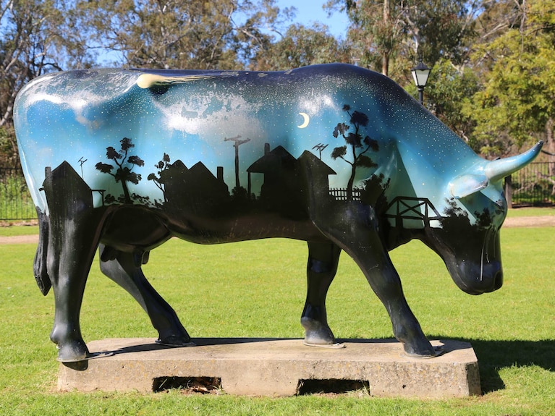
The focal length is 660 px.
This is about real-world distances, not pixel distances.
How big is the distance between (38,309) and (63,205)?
4.14 metres

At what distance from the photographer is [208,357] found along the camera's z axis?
4429 mm

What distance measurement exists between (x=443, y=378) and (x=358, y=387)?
565mm

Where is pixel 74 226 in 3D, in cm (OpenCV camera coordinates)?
(-133, 12, 436)

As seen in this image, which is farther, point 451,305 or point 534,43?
point 534,43

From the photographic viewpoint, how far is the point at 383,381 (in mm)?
4213

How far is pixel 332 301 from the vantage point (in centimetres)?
811

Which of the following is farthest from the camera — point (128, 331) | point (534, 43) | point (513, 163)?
point (534, 43)

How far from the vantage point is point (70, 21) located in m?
35.6

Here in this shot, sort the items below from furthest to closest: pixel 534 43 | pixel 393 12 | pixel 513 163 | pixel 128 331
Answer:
1. pixel 393 12
2. pixel 534 43
3. pixel 128 331
4. pixel 513 163

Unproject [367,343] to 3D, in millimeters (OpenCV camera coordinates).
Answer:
(668, 999, 4877)

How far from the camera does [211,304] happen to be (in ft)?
26.6

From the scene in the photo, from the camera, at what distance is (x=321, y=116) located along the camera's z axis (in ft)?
13.9

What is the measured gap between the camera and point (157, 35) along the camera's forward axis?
3613 centimetres

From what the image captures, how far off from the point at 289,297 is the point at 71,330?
4190 millimetres

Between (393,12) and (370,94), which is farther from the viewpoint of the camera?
(393,12)

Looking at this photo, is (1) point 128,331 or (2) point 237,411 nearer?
(2) point 237,411

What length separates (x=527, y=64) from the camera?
72.4 ft

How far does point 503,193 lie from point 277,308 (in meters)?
3.93

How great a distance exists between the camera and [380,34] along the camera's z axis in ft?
89.6

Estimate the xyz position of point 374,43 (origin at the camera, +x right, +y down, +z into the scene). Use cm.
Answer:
(414, -705, 2822)

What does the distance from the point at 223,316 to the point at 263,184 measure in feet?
11.3

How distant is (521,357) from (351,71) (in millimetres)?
2743
